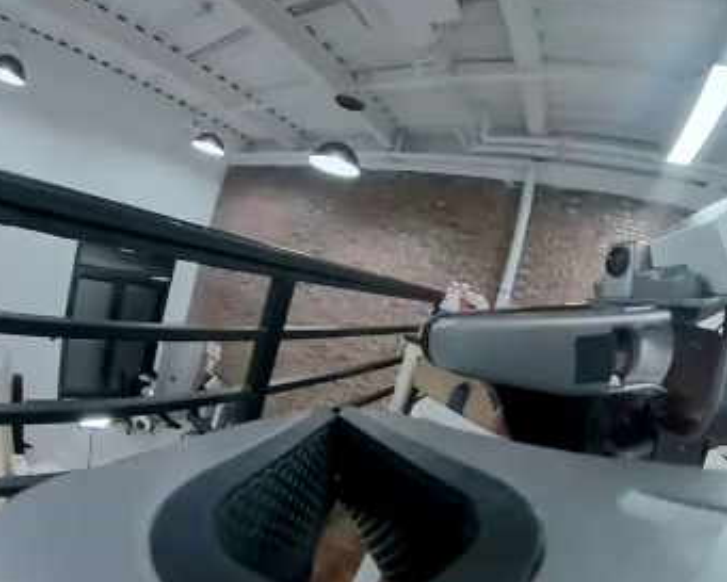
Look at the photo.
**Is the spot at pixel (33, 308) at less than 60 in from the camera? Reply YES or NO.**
NO.

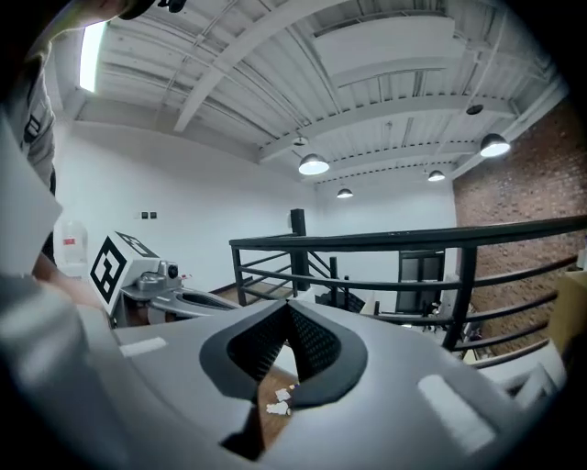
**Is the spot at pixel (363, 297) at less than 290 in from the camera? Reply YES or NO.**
YES.

